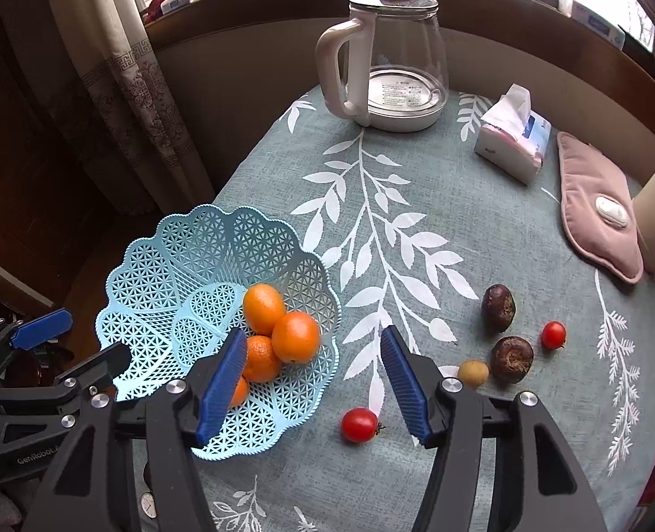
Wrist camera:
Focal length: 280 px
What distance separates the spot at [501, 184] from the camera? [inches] 11.2 inches
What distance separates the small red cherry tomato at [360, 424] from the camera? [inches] 7.3 inches
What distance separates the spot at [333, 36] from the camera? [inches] 8.5 inches
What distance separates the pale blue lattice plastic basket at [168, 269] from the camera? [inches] 9.7 inches
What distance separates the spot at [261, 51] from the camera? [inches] 19.9 inches
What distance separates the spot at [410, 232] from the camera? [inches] 10.7 inches
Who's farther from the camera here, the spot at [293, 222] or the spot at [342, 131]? The spot at [342, 131]
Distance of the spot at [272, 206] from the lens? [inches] 11.8 inches
